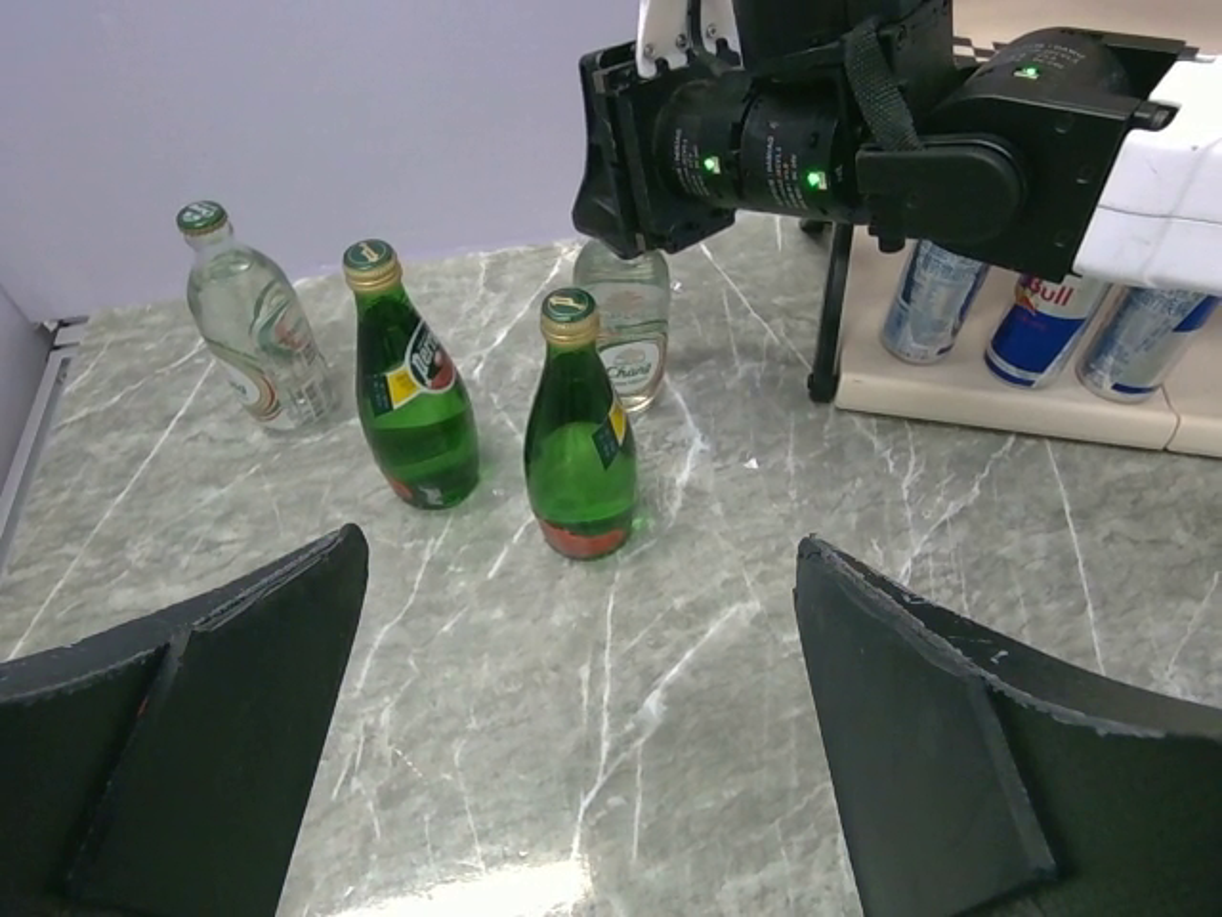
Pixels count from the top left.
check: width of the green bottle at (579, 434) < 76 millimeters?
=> Yes
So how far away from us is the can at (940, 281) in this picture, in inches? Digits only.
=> 19.4
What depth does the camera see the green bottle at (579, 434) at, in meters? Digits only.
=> 0.393
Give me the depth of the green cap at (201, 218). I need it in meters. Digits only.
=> 0.431
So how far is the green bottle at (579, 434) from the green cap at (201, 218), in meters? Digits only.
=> 0.258
